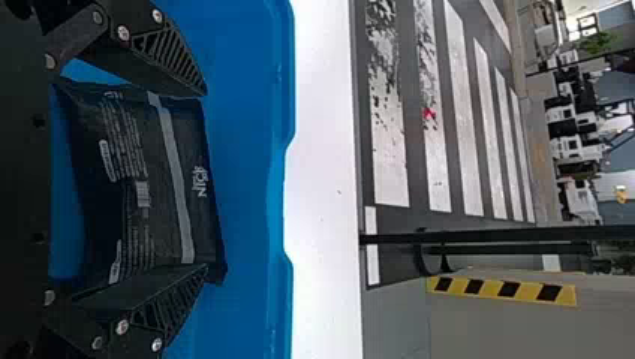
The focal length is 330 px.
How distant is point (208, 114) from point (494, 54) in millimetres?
5633

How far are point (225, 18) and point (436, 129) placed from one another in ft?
8.63

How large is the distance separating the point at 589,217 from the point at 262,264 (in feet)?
26.35

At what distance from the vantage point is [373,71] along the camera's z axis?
2.01 m

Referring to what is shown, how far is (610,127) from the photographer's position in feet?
20.24

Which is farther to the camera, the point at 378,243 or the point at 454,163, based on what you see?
the point at 454,163

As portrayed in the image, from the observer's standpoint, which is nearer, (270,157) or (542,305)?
(270,157)

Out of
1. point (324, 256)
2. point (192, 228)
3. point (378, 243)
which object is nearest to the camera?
point (192, 228)

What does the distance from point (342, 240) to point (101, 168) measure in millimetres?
256

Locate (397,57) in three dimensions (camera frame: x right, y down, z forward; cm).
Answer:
(53.7, -85.9, 230.1)

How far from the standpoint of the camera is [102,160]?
0.17 meters

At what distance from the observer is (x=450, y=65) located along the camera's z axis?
317.4 cm

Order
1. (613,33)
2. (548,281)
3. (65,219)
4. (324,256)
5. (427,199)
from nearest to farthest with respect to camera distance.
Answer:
(65,219) < (324,256) < (548,281) < (427,199) < (613,33)

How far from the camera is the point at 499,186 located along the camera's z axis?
3.92 meters

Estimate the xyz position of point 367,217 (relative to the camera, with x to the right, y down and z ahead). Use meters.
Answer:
(0.243, 0.210, 1.732)

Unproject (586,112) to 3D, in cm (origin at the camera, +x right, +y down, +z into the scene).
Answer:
(524.3, -129.9, 638.9)

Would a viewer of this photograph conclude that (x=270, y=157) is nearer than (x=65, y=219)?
No

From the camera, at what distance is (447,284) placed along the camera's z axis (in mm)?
2057

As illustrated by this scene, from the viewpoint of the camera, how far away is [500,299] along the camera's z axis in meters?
1.83

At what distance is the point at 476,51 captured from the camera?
13.354 ft

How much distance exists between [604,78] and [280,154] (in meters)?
8.34

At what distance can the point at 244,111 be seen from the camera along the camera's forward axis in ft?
0.78

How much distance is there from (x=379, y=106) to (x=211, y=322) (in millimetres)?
1908
